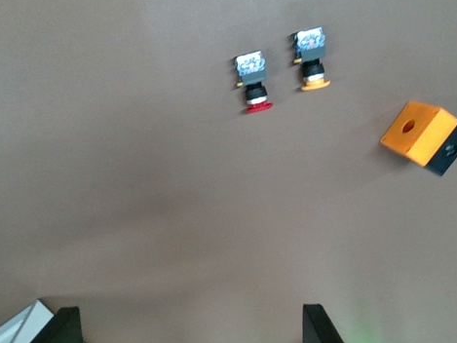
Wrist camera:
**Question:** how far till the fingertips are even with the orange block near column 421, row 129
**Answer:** roughly 13.4 inches

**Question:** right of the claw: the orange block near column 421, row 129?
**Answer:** yes

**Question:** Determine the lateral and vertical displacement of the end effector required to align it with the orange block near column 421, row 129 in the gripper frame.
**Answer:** right 11.2 inches, up 3.2 inches

